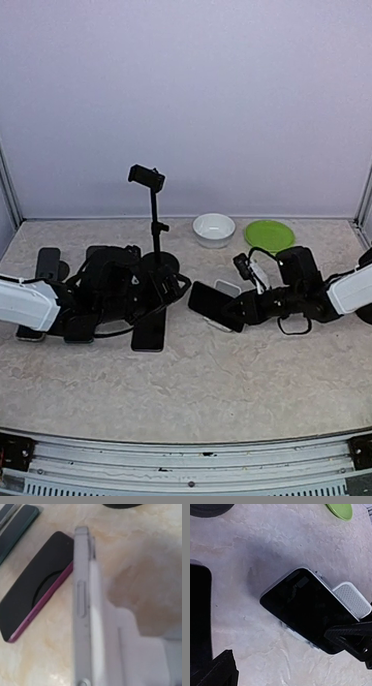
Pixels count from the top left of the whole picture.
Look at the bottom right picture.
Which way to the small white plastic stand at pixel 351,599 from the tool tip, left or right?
I'd say right.
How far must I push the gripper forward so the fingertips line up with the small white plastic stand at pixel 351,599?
The small white plastic stand at pixel 351,599 is 4.0 in ahead.
